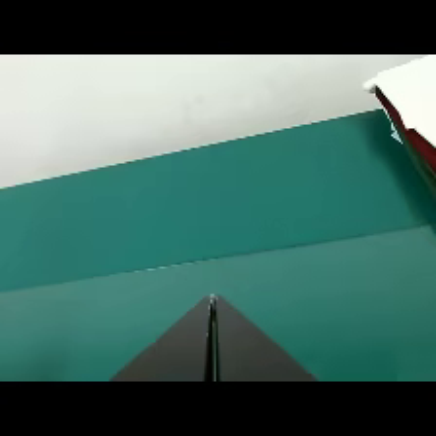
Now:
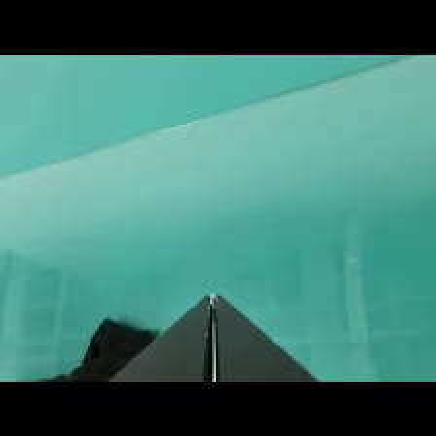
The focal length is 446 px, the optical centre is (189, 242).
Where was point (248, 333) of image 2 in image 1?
on the gripper
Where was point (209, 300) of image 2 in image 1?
on the gripper
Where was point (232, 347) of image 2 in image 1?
on the gripper
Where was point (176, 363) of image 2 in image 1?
on the gripper
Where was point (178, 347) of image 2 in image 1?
on the gripper
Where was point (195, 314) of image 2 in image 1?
on the gripper
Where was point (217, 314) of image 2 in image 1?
on the gripper
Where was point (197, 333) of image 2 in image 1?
on the gripper
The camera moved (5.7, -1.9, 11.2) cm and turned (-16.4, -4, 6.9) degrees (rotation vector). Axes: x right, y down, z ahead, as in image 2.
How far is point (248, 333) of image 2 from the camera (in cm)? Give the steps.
In image 1: it moves with the camera, so can't triangulate
Depth by eye ≈ 12.9 cm
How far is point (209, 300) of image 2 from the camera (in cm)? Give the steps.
In image 1: it moves with the camera, so can't triangulate
Depth by eye ≈ 16.2 cm
